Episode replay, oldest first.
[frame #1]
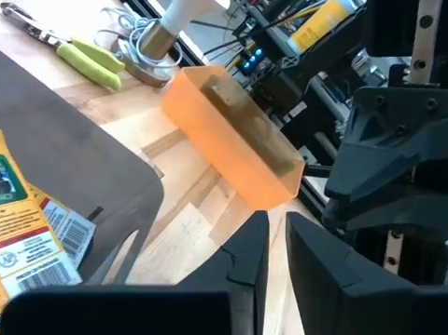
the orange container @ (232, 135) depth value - 0.441 m.
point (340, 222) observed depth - 0.121 m.
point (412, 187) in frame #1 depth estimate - 0.155 m.
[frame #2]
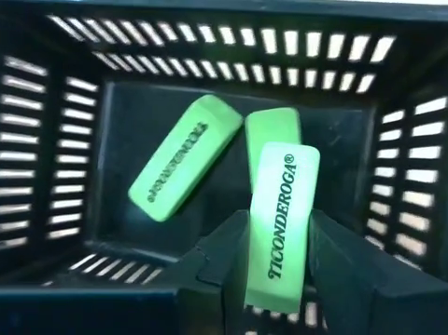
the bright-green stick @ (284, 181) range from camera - 0.105 m.
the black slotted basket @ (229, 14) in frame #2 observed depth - 0.089 m.
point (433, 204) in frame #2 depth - 0.078 m.
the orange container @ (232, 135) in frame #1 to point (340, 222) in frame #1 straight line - 0.329 m.
